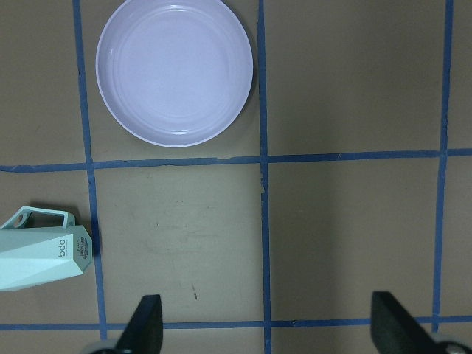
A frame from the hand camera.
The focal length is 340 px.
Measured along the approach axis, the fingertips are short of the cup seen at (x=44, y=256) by 25 centimetres.
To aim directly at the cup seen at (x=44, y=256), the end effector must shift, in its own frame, down.
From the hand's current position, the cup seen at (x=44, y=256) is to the left.
